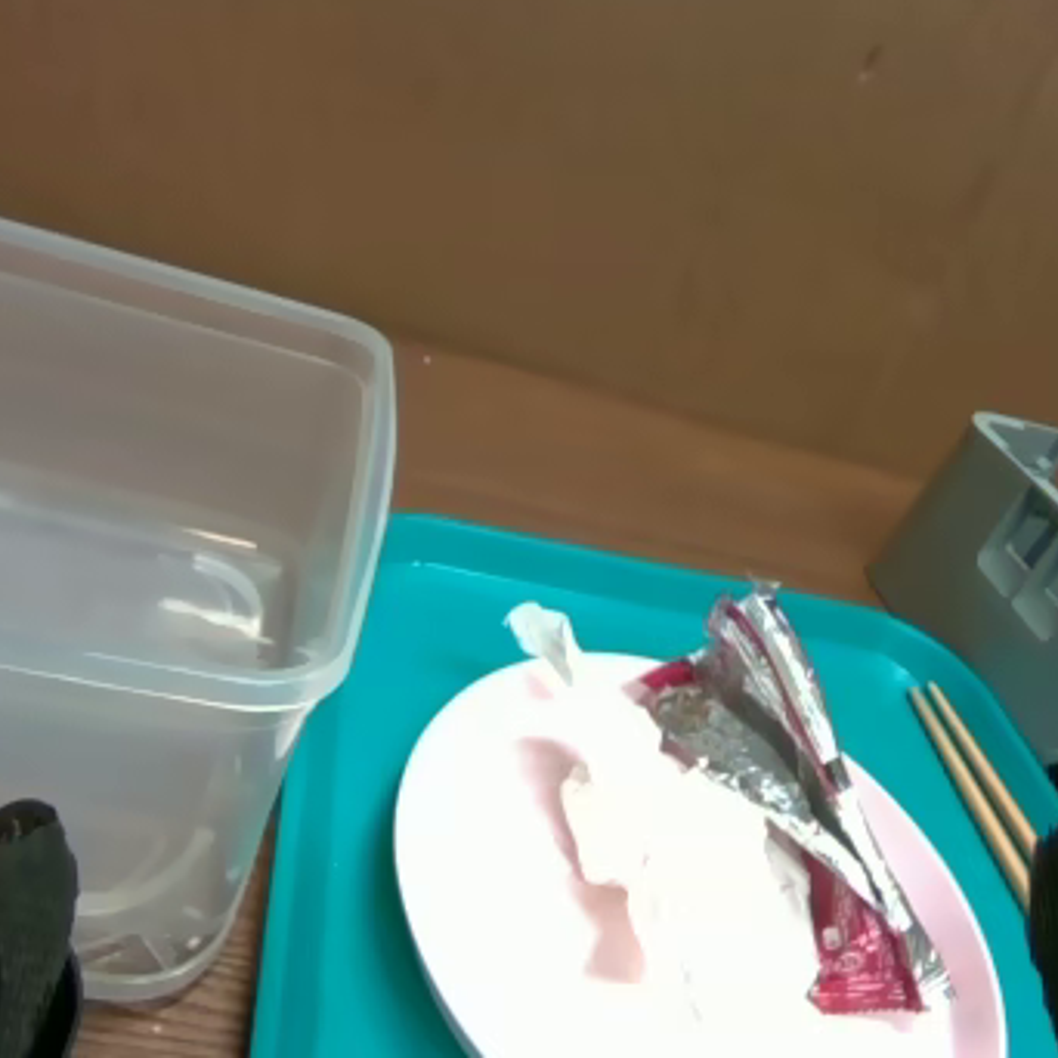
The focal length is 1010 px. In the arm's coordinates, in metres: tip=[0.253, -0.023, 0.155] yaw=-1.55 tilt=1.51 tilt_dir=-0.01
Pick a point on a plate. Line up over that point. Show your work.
Plate: pixel (524, 935)
Going straight down, the gripper lands: below the picture
Gap right in the picture ≈ 0.047 m
Gap up in the picture ≈ 0.111 m
Picture right, in the arm's axes = (cos(yaw), sin(yaw)) = (cos(-1.55), sin(-1.55)) = (0.021, -1.000)
Picture up, in the arm's axes = (-sin(yaw), cos(yaw)) = (1.000, 0.021)
Move = gap right × picture right + gap up × picture up = 0.047 × (0.021, -1.000) + 0.111 × (1.000, 0.021) = (0.112, -0.045) m
Target = tip + move = (0.253, -0.023) + (0.112, -0.045) = (0.365, -0.068) m
Length of the move = √(0.112² + (-0.045)²) = 0.121 m
Lined up before moving (within 0.02 m)? 0.121 ≥ 0.02, so no
